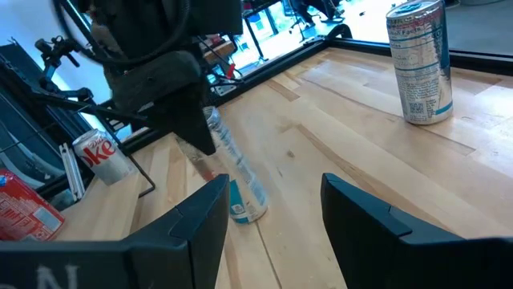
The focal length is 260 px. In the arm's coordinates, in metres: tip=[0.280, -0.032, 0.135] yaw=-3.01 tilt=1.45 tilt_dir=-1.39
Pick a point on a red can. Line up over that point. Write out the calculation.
Red can: at (30, 219)
Where the gripper would land: below the image
Gap right in the image ≈ -0.380 m
Gap up in the image ≈ 0.183 m
Image right, in the arm's axes = (cos(yaw), sin(yaw)) = (cos(-3.01), sin(-3.01)) = (-0.991, -0.131)
Image up, in the arm's axes = (-sin(yaw), cos(yaw)) = (0.131, -0.991)
Move = gap right * image right + gap up * image up = -0.380 * (-0.991, -0.131) + 0.183 * (0.131, -0.991) = (0.401, -0.132) m
New position = tip + move = (0.280, -0.032) + (0.401, -0.132) = (0.681, -0.164) m
Length of the move = sqrt(0.401^2 + (-0.132)^2) = 0.422 m
Lined up to begin with (within 0.02 m)? 0.422 >= 0.02, so no
